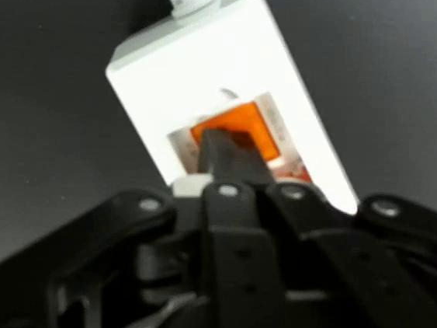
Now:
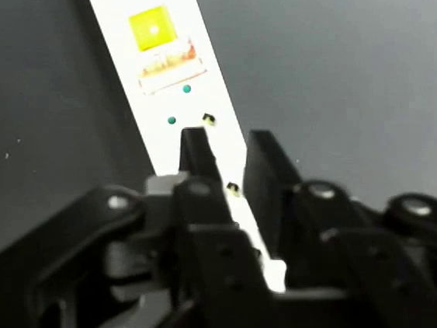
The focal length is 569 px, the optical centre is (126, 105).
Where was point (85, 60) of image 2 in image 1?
hidden
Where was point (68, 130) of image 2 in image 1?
hidden
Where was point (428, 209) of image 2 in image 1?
on the gripper
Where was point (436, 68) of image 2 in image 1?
out of view
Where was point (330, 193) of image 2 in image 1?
on the gripper
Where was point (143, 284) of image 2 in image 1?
on the gripper
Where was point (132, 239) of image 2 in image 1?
on the gripper
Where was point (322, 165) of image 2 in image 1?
out of view
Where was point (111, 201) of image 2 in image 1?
on the gripper
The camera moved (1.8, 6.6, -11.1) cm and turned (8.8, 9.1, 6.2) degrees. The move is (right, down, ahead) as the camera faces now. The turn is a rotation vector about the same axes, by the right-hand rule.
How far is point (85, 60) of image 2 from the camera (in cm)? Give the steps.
In image 1: hidden, so can't triangulate
Depth ≈ 32.3 cm
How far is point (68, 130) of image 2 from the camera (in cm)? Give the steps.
In image 1: hidden, so can't triangulate
Depth ≈ 33.1 cm
